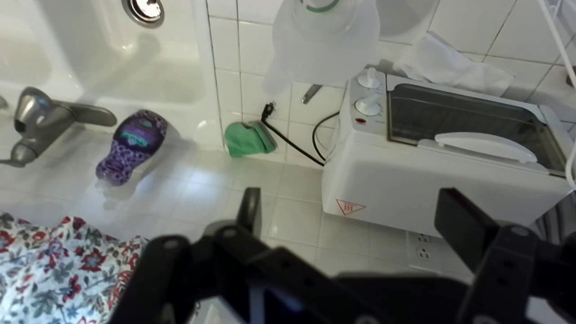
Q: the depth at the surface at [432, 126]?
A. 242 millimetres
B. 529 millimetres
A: B.
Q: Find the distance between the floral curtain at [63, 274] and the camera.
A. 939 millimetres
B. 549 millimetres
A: B.
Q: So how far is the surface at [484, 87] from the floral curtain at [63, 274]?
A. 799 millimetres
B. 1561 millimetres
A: A.
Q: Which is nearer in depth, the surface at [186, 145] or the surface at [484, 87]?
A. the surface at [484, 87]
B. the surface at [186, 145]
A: A.
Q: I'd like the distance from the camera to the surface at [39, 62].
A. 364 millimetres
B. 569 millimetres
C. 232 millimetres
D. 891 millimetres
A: D.
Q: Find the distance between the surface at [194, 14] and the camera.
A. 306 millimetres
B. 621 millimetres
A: B.
